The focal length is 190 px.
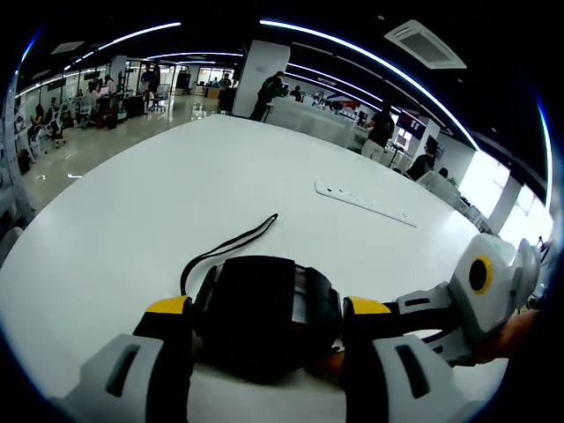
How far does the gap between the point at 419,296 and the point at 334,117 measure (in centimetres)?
96.6

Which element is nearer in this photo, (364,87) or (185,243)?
(185,243)

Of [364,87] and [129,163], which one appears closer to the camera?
[129,163]

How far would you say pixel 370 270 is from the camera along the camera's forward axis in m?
0.216

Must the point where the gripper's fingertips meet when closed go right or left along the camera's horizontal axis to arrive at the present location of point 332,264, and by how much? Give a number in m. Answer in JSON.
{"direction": "right", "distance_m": 0.066}

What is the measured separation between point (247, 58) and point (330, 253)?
558.6 cm

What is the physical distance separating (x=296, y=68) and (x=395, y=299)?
6.454m

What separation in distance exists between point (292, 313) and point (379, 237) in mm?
279

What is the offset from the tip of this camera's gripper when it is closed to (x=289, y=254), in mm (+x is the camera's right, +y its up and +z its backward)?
(13, 12, -94)

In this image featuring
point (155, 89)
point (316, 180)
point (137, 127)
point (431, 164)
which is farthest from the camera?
point (155, 89)

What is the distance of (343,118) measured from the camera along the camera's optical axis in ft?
2.819

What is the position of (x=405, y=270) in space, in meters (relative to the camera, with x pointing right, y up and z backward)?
(0.209, -0.091, -0.232)

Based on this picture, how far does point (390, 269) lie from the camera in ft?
0.747

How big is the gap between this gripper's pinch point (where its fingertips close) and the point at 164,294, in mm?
101

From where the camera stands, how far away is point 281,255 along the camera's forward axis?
20.5cm

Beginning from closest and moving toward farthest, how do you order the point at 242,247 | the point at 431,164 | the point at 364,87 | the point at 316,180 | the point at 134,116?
the point at 242,247, the point at 316,180, the point at 431,164, the point at 134,116, the point at 364,87

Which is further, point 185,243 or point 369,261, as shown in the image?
point 369,261

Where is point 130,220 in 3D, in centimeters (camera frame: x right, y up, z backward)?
(-17.7, -0.8, -17.7)

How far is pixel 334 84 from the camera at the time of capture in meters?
4.672

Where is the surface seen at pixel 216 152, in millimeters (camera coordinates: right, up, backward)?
(-134, 142, -393)

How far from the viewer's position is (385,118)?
2.150 m

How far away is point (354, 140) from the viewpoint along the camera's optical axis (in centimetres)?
273.0

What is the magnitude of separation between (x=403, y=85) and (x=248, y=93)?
436.4cm

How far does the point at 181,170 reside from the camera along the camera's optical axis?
0.963 ft

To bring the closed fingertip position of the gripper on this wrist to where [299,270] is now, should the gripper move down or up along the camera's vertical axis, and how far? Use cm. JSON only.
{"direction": "up", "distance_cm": 3.1}

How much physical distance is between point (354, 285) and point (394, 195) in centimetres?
45.8

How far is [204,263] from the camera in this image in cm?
16.8
